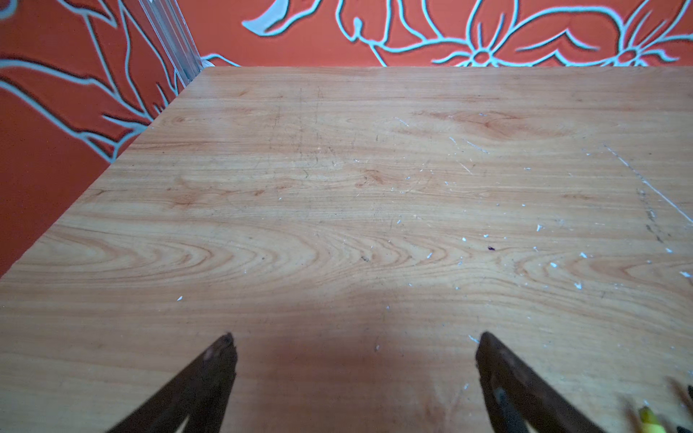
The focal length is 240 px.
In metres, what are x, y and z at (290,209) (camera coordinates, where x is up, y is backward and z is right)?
(-0.001, -0.224, -0.057)

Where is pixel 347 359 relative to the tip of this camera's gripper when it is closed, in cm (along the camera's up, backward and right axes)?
(-3.6, -5.5, -0.2)

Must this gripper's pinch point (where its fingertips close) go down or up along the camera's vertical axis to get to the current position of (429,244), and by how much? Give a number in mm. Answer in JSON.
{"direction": "up", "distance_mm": 24}

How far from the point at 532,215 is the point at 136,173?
1.287 ft

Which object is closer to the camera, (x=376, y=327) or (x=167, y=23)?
(x=376, y=327)

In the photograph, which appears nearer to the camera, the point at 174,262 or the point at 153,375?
the point at 153,375

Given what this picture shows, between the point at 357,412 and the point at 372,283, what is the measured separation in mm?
71

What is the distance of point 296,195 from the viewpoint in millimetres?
234

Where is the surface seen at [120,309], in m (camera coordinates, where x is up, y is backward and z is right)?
(-0.067, -0.172, -0.165)

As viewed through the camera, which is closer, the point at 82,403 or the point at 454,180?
the point at 82,403

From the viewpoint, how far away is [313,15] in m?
0.384

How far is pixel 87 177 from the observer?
294 mm

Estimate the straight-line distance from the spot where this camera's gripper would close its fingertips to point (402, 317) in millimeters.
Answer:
79

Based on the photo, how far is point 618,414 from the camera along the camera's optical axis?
0.130 m

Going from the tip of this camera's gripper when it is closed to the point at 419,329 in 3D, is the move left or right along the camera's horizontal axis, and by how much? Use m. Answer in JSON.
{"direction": "right", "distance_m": 0.045}

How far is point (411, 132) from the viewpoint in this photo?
0.290 meters

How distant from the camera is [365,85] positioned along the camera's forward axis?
36.4 cm

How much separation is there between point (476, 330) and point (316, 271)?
0.114 meters

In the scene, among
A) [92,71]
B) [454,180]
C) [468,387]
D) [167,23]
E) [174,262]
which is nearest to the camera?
[468,387]

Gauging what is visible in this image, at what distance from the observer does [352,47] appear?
41.3 cm

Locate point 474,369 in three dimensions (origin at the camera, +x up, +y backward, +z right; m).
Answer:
(-0.089, -0.144, 0.072)

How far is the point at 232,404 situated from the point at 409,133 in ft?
0.905

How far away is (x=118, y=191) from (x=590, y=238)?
0.432 meters

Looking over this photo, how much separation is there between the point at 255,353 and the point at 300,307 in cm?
3.7

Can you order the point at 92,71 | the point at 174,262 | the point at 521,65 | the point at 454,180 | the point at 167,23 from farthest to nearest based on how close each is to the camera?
1. the point at 521,65
2. the point at 167,23
3. the point at 92,71
4. the point at 454,180
5. the point at 174,262

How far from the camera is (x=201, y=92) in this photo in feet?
1.200

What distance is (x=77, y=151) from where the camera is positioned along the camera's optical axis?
0.283 metres
